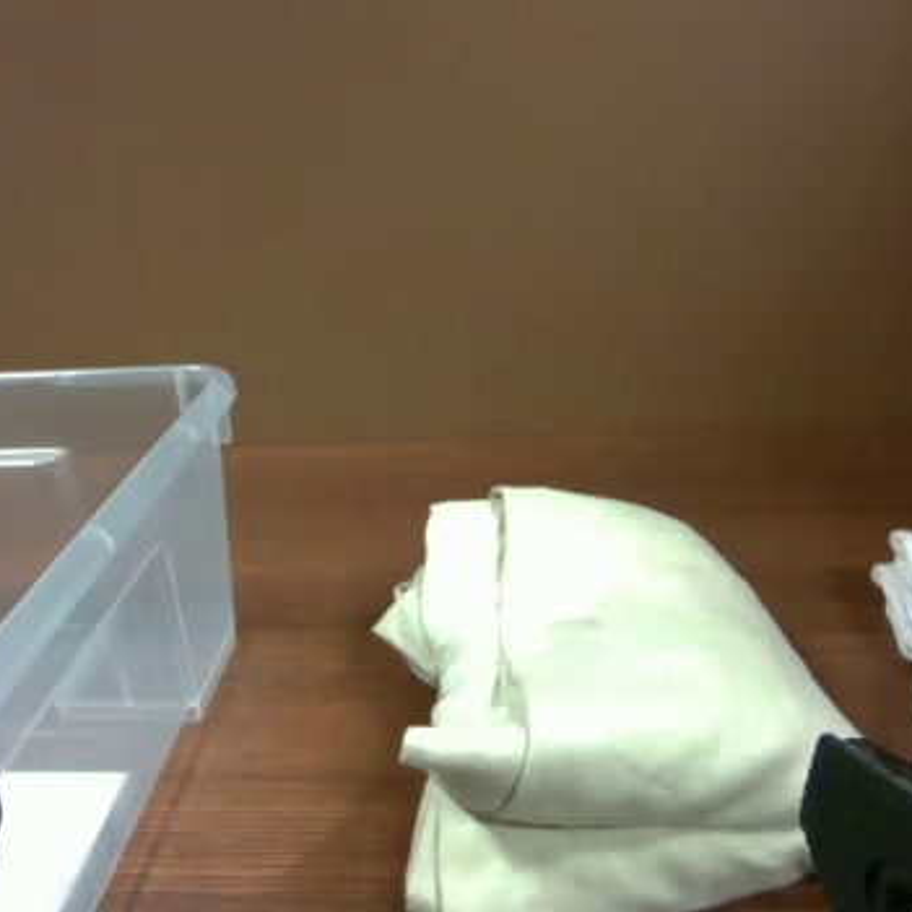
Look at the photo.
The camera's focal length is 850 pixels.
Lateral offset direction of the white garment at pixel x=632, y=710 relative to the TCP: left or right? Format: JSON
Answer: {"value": "right"}
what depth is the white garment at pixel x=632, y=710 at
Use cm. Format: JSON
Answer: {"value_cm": 26.8}
